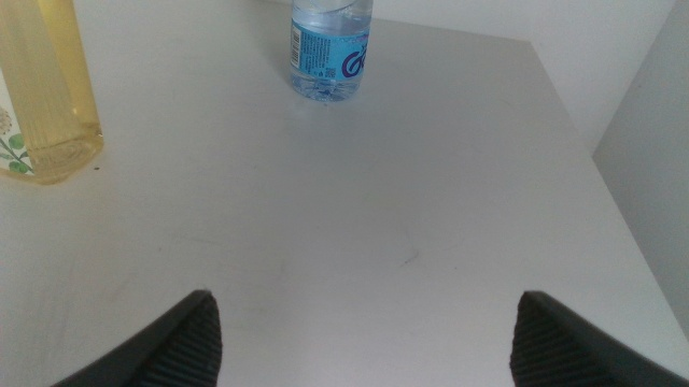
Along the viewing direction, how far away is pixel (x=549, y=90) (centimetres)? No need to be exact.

51 centimetres

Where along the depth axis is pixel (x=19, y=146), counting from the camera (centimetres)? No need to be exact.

29 centimetres

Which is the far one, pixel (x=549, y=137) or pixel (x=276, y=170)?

pixel (x=549, y=137)

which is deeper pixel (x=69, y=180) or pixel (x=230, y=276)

pixel (x=69, y=180)

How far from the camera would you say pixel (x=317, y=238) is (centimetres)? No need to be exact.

30 centimetres

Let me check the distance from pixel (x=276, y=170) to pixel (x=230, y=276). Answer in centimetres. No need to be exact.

10 centimetres

